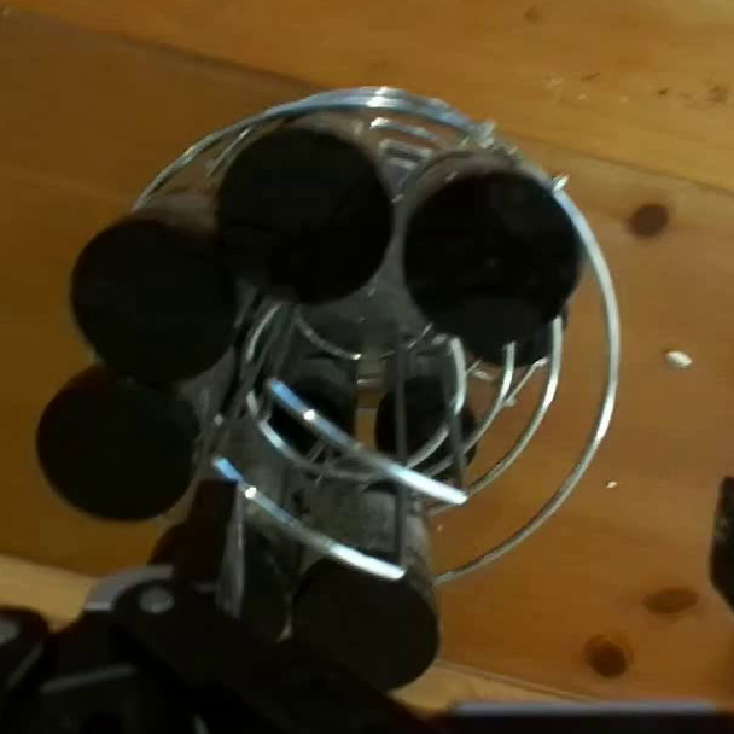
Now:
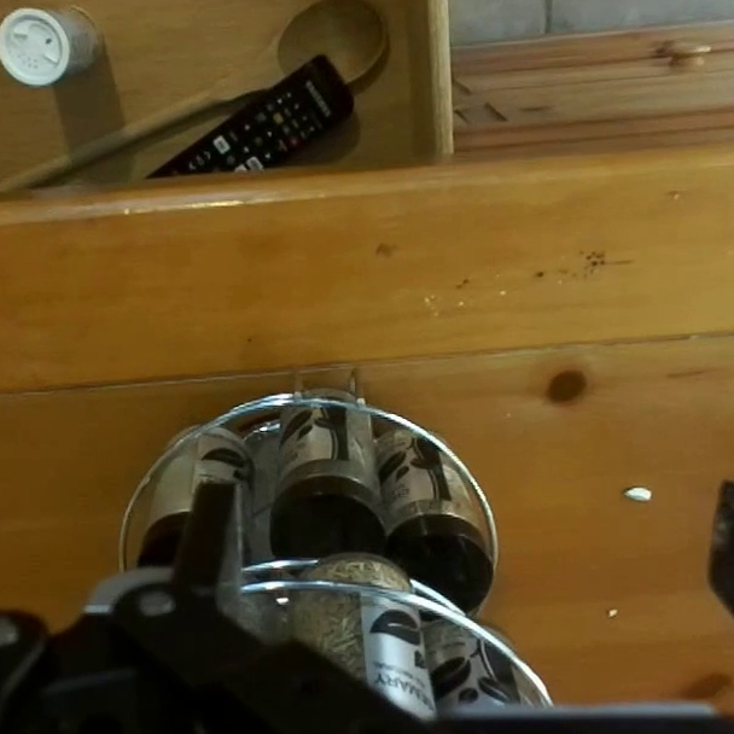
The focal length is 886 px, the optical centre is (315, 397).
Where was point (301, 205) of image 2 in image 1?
out of view
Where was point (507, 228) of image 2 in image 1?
[650, 32]
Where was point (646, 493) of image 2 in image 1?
[685, 360]
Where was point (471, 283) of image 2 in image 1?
[598, 77]
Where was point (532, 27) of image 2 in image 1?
hidden
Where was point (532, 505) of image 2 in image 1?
[574, 339]
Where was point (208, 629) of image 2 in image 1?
on the gripper
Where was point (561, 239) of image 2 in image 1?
[694, 61]
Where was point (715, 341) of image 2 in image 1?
out of view
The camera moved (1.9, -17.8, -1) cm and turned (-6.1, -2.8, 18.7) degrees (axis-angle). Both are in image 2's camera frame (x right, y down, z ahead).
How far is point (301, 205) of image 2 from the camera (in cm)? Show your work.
In image 1: out of view, so can't triangulate
Estimated depth: about 38.1 cm
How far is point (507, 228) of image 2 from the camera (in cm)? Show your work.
In image 1: (650, 32)
Lens distortion: small
Without the rotation = (650, 32) rotated by (6.1, 2.8, -18.7) degrees = (559, -195)
Parallax in y = -195 - 228 = -423 px
Pixels from centre = -195 - 397 = -592 px
Depth = (focal length * move down - pixels from centre * move ahead) / parallax = (886 * (-17.8) - (-592) * (-1)) / (-423) = (-15770.8 - 592) / (-423) = -16362.8 / (-423) = 38.7 cm
